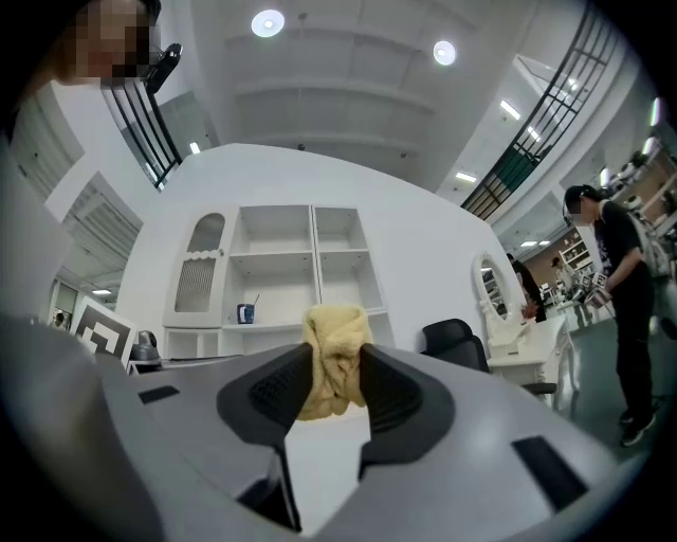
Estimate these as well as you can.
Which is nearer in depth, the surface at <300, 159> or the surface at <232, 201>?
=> the surface at <232, 201>
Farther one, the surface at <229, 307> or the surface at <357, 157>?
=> the surface at <357, 157>
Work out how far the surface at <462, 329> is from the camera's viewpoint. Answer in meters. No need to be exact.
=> 0.8 meters
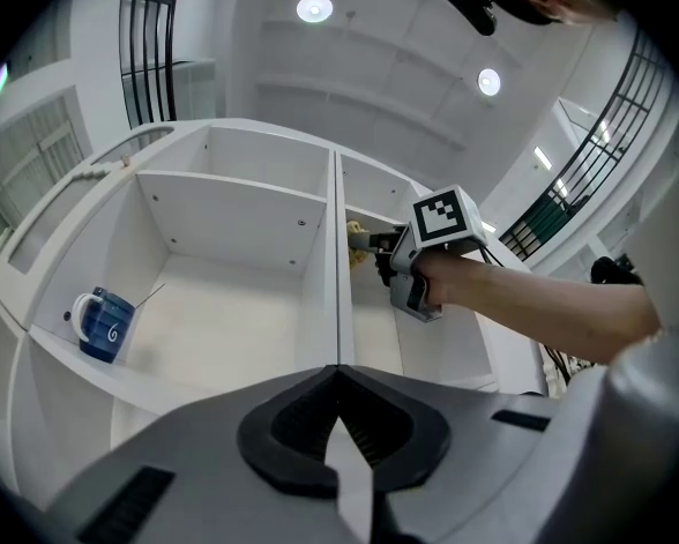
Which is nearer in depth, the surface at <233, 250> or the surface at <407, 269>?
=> the surface at <407, 269>
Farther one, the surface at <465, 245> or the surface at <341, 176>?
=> the surface at <341, 176>
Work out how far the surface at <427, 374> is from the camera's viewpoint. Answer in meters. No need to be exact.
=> 0.3 meters
